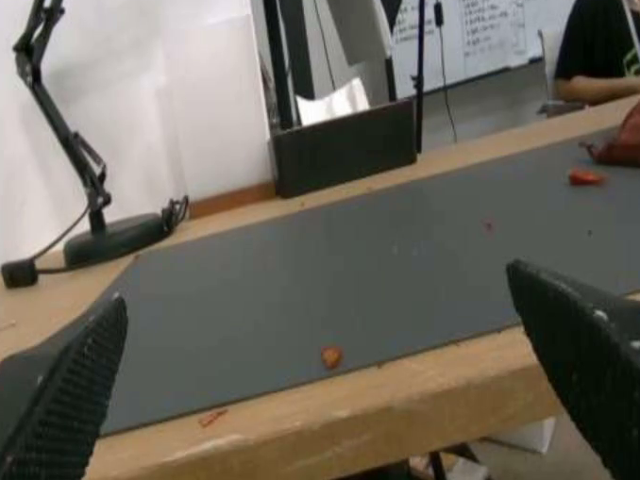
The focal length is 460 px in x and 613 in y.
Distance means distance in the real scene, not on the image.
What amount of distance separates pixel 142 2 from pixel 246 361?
0.62m

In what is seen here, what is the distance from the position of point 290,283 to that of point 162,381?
4.66 inches

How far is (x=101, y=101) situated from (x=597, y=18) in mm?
2167

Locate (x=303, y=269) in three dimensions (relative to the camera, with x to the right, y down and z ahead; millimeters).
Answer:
(-14, 18, 371)

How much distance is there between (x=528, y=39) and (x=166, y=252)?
2.88 metres

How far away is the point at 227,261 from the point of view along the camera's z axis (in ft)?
1.47

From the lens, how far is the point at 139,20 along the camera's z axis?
0.72 meters

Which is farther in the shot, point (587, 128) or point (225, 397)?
point (587, 128)

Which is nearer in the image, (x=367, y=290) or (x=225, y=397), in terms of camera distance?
(x=225, y=397)

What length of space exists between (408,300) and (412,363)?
0.06m

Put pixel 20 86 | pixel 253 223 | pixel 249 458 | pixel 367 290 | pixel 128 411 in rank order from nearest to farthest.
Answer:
pixel 249 458
pixel 128 411
pixel 367 290
pixel 253 223
pixel 20 86

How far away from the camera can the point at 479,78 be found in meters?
2.93

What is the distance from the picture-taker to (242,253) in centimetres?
46.3

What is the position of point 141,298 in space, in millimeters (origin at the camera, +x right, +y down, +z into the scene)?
(-160, 40, 400)

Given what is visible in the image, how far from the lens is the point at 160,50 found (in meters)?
0.74

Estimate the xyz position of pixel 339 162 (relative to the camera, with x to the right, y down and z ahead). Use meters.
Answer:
(0.028, -0.089, 0.729)

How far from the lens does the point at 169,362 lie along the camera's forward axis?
274 mm

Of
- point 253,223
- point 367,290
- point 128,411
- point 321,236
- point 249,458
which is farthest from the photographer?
point 253,223

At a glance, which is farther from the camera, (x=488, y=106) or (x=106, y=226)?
(x=488, y=106)

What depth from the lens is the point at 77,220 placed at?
728 millimetres

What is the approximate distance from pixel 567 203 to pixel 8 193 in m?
0.79

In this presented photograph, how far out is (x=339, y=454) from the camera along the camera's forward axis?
0.20 metres

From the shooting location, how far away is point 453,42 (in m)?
2.85
